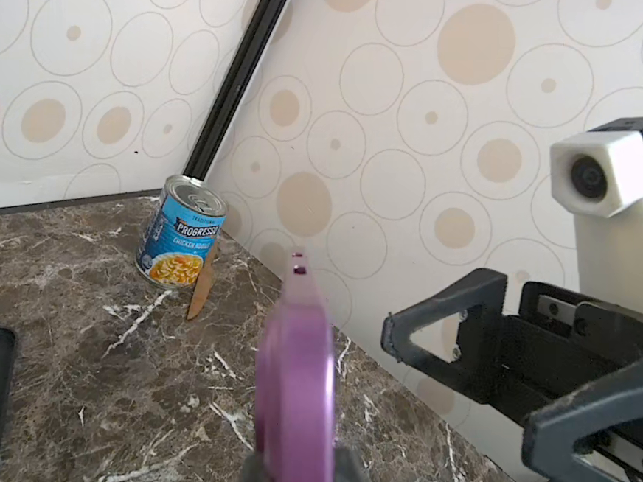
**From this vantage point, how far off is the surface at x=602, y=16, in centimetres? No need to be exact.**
roughly 62 centimetres

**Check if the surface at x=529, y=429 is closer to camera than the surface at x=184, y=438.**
yes

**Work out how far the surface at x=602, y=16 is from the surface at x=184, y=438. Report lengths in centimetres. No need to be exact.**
roughly 66 centimetres

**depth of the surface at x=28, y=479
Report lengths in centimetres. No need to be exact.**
roughly 36 centimetres

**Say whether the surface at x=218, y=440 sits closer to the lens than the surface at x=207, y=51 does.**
yes

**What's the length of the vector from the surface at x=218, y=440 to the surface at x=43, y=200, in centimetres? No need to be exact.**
roughly 40 centimetres

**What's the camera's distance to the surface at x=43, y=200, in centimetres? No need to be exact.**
roughly 65 centimetres

